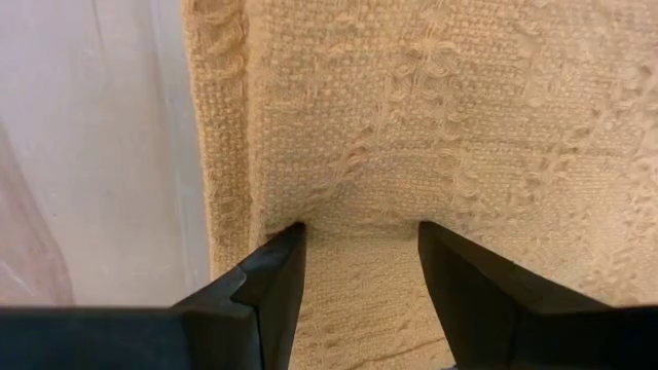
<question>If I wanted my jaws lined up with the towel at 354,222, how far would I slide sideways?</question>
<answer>It comes to 2 mm to the left.</answer>
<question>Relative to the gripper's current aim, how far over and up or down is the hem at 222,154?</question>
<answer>40 mm to the left and 30 mm up.</answer>
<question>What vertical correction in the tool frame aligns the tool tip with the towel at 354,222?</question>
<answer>6 mm up.</answer>
